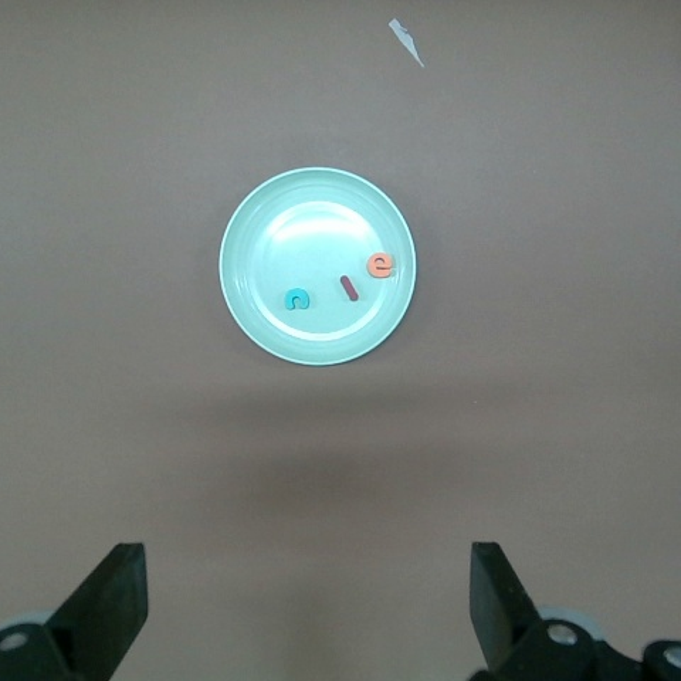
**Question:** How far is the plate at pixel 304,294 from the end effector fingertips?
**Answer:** About 0.427 m.

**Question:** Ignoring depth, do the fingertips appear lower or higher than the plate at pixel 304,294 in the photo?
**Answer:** Lower.

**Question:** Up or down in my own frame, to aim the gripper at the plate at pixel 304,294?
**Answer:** Up.

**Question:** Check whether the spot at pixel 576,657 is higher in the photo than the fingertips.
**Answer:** No.

